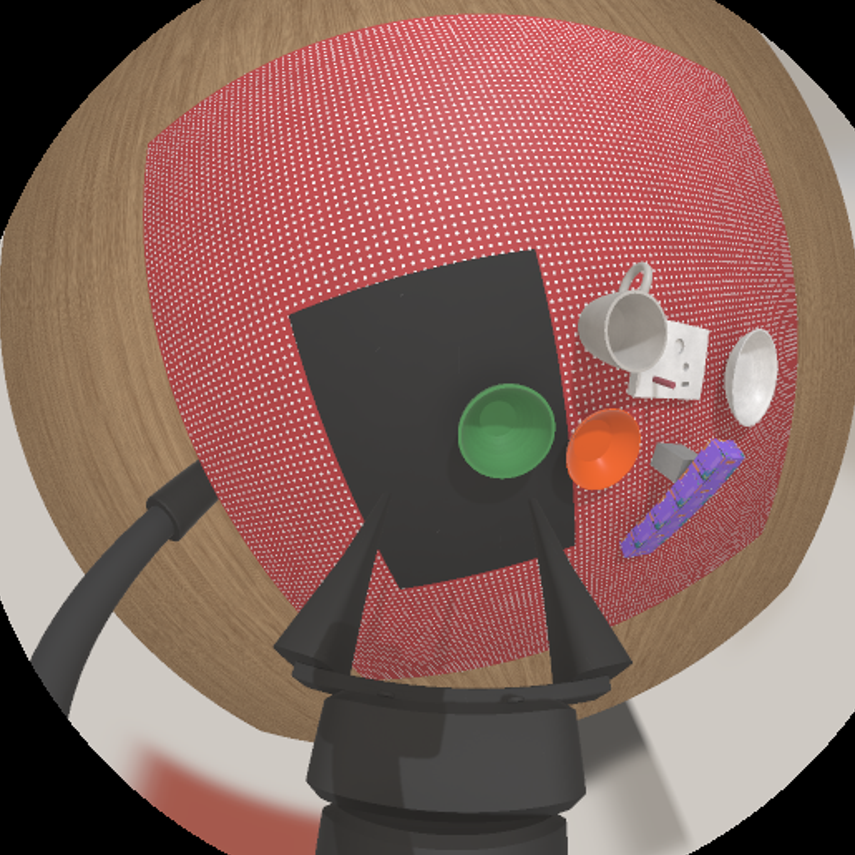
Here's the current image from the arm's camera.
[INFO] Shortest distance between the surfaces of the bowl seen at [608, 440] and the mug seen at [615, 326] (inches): 1.8
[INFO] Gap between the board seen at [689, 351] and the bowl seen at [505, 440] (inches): 4.9
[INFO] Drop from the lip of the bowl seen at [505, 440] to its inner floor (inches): 1.8
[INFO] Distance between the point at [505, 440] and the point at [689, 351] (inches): 10.6
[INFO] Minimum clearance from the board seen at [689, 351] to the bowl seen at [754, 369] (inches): 1.8
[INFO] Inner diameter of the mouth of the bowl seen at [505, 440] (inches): 3.5
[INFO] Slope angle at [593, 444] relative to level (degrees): 0
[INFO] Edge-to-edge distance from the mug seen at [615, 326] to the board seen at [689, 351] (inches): 0.4
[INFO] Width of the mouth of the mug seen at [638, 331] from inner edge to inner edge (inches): 2.9
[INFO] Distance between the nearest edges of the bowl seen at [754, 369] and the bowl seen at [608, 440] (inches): 6.9
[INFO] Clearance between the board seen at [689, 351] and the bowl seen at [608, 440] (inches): 1.1
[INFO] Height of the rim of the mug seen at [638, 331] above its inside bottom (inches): 2.5
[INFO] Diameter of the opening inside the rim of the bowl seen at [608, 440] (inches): 3.8
